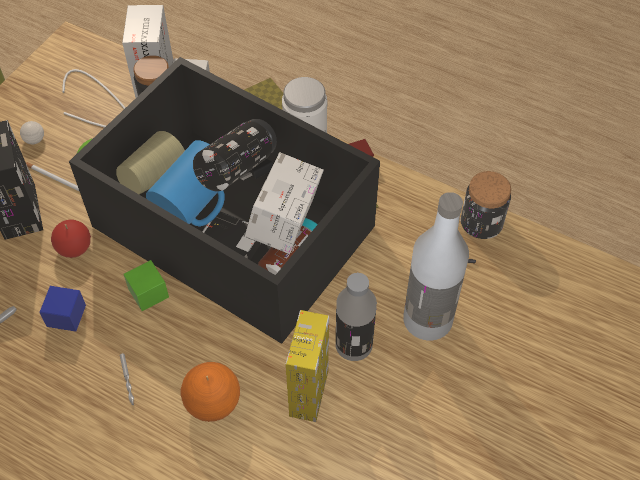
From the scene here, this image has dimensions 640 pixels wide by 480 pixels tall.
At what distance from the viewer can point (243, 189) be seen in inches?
61.07

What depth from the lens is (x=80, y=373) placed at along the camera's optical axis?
1.368 meters

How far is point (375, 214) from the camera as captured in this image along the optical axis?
1484mm

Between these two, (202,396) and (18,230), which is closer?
(202,396)

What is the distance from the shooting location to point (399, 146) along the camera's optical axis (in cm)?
246.8

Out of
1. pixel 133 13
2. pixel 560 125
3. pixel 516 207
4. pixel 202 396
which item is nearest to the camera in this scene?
pixel 202 396

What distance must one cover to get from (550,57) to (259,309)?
1.626 m

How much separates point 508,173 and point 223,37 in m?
0.920

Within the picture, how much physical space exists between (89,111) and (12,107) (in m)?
0.139

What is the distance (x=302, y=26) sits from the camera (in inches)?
107.20

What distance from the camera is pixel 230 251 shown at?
4.207 feet

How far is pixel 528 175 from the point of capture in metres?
2.413

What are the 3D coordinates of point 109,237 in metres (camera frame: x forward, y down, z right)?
(1.500, -0.004, -0.340)

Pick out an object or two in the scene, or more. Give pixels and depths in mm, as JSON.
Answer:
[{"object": "cup", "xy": [149, 162], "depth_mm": 1440}, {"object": "bottle", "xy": [437, 273], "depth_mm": 1243}]

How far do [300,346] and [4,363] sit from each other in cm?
47.8

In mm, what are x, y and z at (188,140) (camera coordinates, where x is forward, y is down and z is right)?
(1611, -173, -228)

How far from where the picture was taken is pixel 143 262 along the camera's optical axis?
147.7cm

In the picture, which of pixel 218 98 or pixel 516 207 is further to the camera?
pixel 516 207
